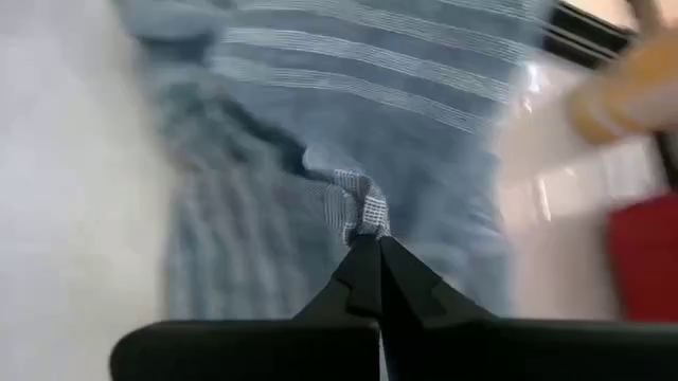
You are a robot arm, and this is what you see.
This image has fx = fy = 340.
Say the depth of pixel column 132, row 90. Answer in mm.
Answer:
approximately 213 mm
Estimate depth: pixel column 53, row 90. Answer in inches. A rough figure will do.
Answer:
approximately 8 in
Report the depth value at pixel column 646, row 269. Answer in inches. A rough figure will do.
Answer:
approximately 12 in
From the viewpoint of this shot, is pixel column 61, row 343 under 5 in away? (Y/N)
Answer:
N
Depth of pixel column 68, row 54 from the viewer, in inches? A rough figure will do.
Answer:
approximately 8 in
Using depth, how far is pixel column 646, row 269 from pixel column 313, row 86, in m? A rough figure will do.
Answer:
approximately 0.33 m
